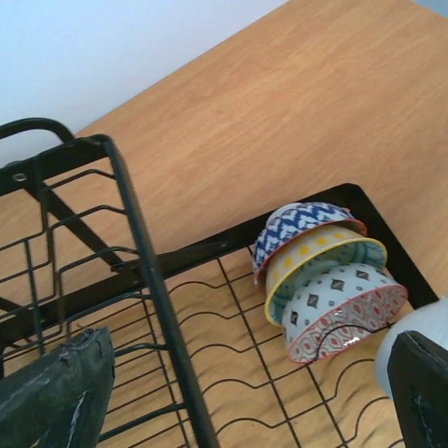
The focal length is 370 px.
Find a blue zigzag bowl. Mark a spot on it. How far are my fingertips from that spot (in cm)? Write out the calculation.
Where the fingertips would meet: at (250, 350), depth ≈ 9.5 cm
Blue zigzag bowl: at (300, 224), depth ≈ 30.8 cm
Forward = object depth - fingertip depth = 30.8 - 9.5 = 21.3 cm
Right of the fingertips ≈ 4.3 cm
Down from the fingertips ≈ -3.1 cm
Distance = sqrt(forward^2 + right^2 + down^2) = sqrt(21.3^2 + 4.3^2 + (-3.1)^2) = 21.9 cm
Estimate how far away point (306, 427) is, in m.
0.340
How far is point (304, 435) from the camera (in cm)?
33.7
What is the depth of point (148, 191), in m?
0.476
